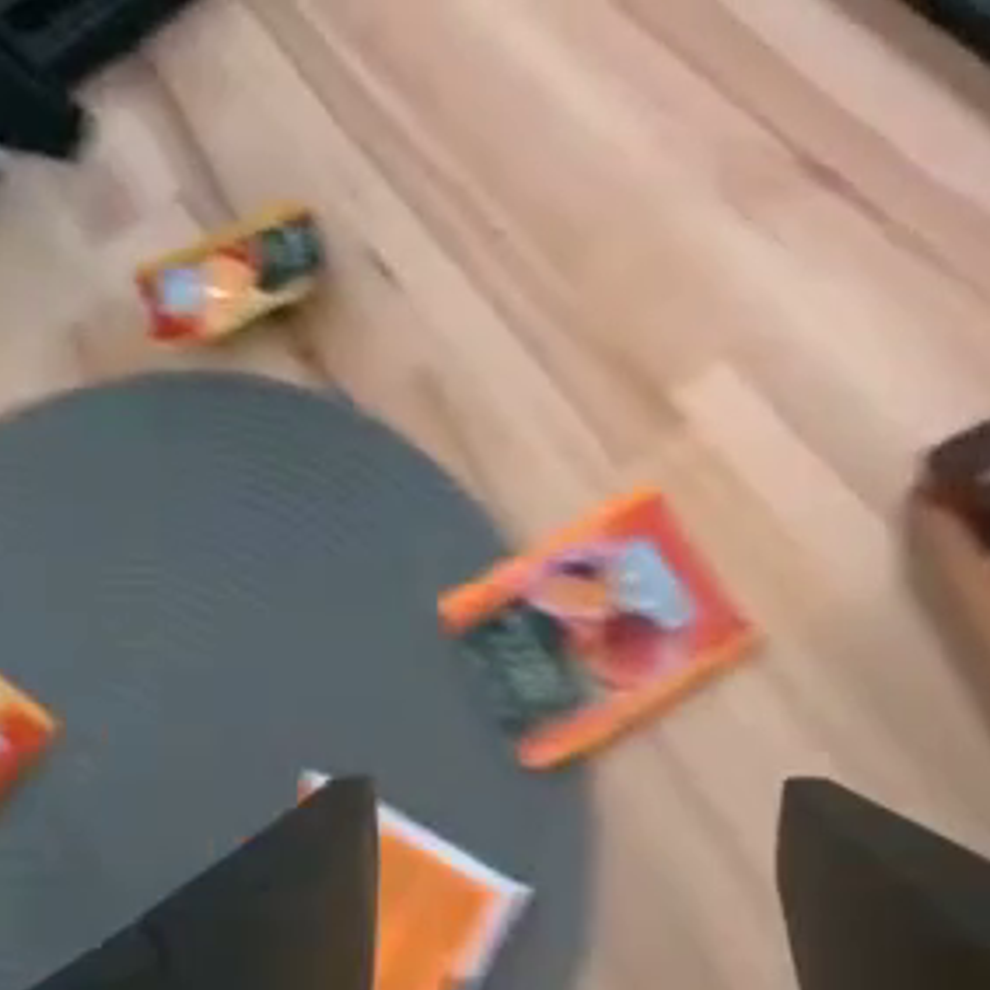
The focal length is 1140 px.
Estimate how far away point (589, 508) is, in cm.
36.1
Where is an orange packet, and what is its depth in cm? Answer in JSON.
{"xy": [599, 624], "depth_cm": 33.9}
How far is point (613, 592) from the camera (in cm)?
34.2
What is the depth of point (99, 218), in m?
0.486
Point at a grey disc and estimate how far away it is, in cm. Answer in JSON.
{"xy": [201, 543], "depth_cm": 39.9}
